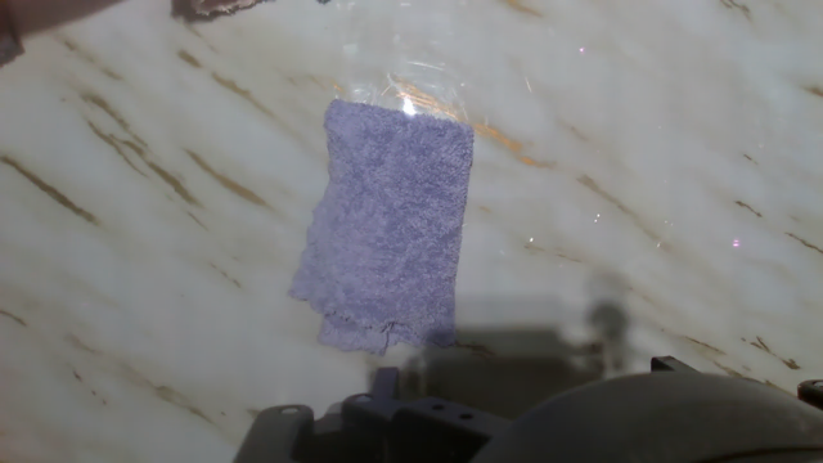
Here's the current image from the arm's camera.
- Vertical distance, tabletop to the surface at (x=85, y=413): 0.0 inches
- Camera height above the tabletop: 16.8 inches
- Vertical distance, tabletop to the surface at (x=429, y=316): 0.6 inches
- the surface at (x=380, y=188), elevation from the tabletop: 1.3 inches
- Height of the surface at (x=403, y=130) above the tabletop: 1.6 inches
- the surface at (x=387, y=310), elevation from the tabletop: 0.9 inches
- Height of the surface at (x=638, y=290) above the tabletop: 0.0 inches
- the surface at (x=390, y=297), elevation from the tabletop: 1.0 inches
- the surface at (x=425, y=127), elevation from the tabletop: 1.6 inches
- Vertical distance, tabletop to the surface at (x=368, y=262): 1.0 inches
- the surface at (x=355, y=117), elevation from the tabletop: 1.3 inches
